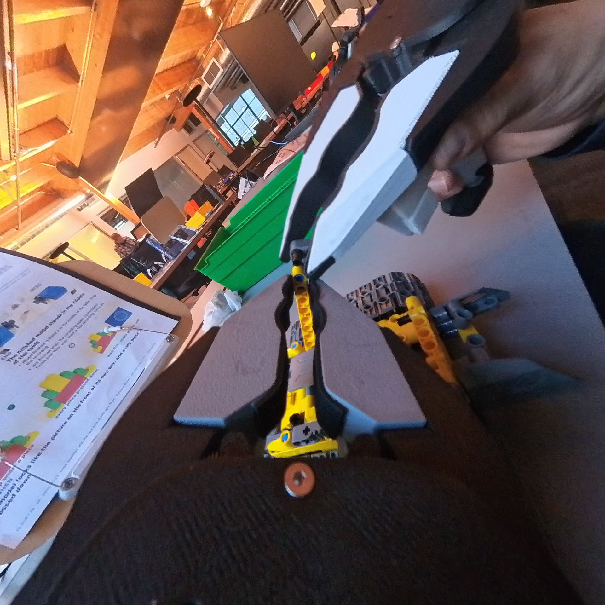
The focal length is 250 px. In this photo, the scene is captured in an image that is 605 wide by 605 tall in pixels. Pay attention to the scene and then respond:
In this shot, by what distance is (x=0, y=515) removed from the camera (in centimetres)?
25.8

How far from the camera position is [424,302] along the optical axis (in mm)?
164

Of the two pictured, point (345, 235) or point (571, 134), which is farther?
point (571, 134)

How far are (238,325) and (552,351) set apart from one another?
16.6cm

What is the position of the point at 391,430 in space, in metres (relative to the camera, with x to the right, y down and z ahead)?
(0.022, 0.032, 0.063)

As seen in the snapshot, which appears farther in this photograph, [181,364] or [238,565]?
[181,364]

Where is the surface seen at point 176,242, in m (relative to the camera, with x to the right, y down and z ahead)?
(-1.004, -0.480, 2.029)

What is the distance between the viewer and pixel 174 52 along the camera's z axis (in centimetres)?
472.9

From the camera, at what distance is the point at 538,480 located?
11.3cm

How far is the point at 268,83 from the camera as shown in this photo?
1.06 meters

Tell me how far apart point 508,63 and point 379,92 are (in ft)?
0.21

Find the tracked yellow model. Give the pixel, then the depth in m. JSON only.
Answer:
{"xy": [409, 311], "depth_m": 0.148}

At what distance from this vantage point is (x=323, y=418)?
3.00 inches

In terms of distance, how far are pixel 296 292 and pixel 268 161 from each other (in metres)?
1.05

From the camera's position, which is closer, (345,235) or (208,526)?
(208,526)

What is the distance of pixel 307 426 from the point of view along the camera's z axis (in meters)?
0.13

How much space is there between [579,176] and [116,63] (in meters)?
5.67

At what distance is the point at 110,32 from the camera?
11.252ft

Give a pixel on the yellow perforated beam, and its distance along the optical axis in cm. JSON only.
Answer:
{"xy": [304, 322], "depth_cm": 14.5}
